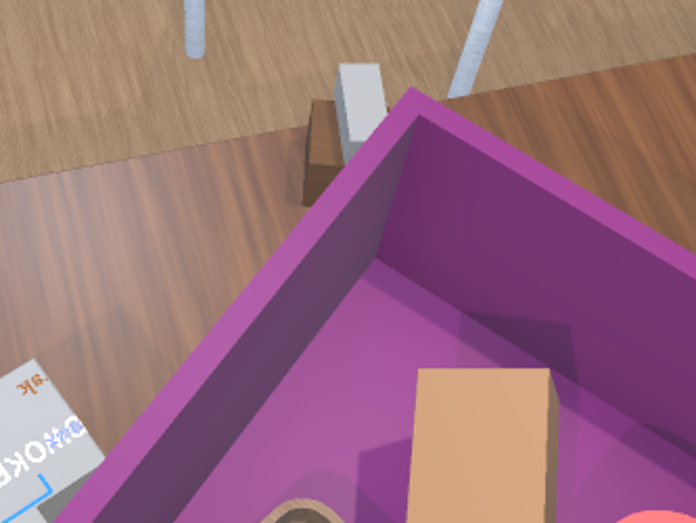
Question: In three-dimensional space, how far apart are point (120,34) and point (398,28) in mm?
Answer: 409 millimeters

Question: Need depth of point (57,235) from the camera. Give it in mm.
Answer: 515 millimeters

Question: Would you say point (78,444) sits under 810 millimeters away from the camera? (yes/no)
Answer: Yes

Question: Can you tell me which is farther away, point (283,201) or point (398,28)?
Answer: Point (398,28)

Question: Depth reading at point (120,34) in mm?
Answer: 1502 millimeters

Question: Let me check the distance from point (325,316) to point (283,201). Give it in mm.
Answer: 77 millimeters

